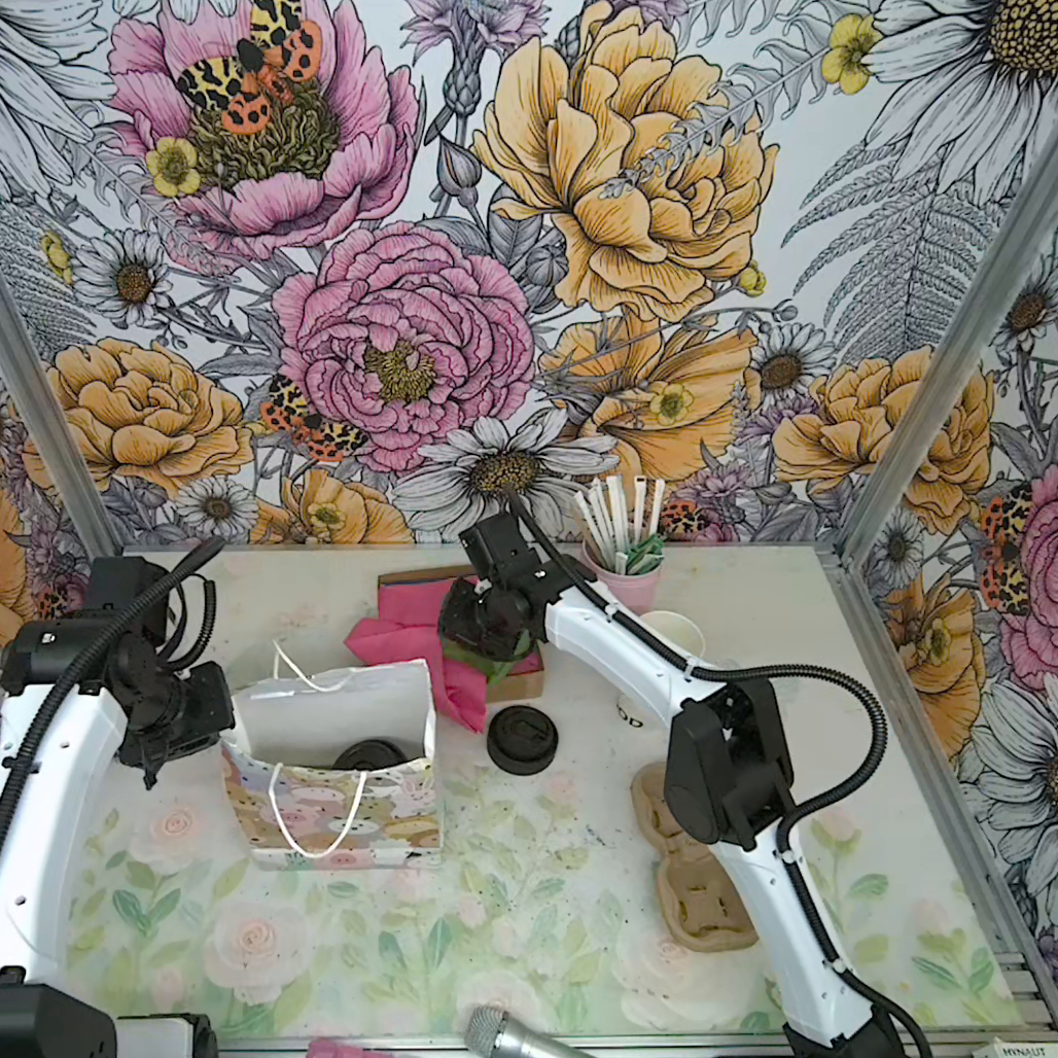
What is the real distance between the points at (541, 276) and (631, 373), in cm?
18.4
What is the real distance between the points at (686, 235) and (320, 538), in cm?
67.8
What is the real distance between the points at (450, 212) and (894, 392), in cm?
65.4
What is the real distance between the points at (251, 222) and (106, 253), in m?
0.178
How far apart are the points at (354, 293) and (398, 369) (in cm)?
11.6
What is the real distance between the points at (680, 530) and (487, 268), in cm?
53.7
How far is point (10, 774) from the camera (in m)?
0.452
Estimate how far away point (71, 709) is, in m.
0.491
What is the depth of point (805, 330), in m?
0.998
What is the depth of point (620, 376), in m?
1.048
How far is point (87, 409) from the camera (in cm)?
107.2
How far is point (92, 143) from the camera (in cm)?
82.8
